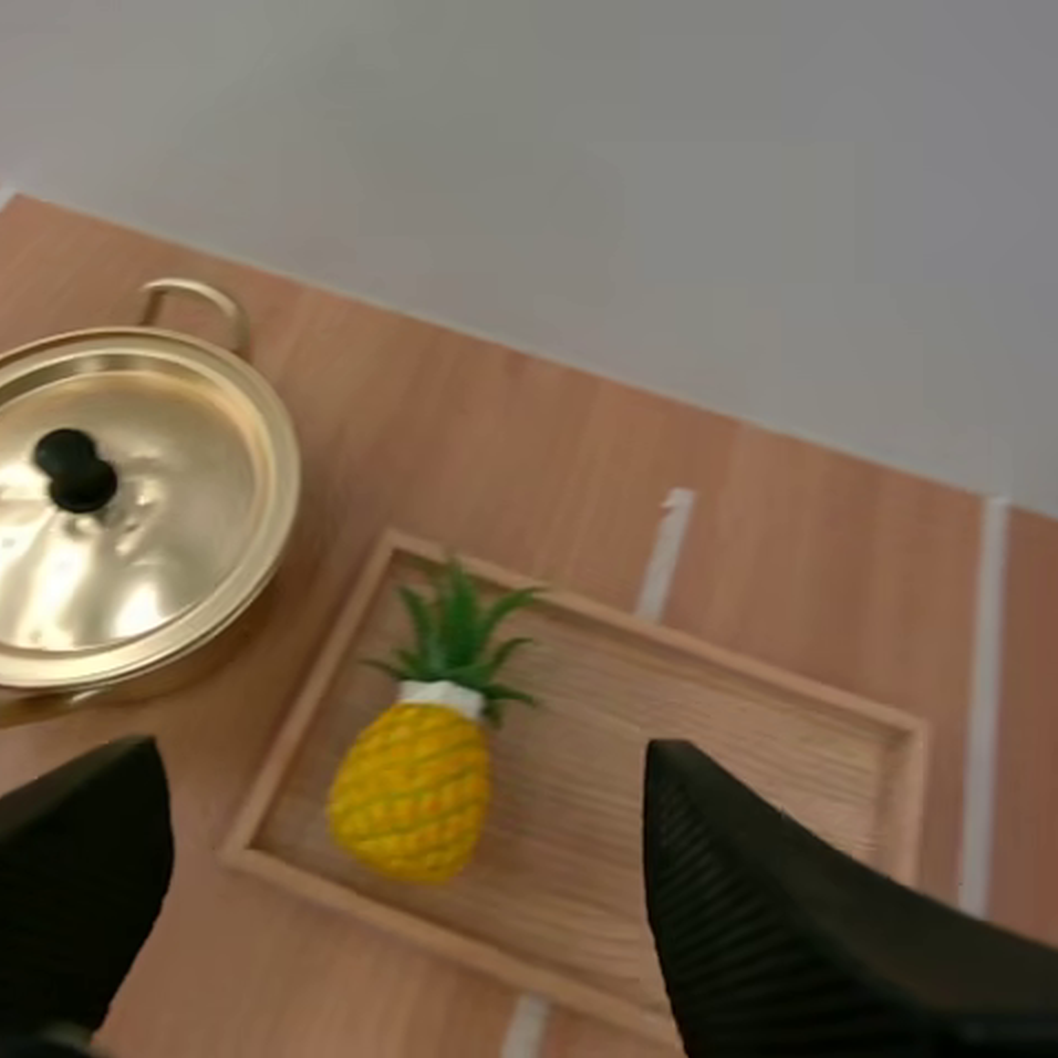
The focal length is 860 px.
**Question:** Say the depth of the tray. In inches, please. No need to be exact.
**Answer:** Roughly 13 in

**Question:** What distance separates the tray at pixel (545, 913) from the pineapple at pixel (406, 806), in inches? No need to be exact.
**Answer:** Roughly 3 in

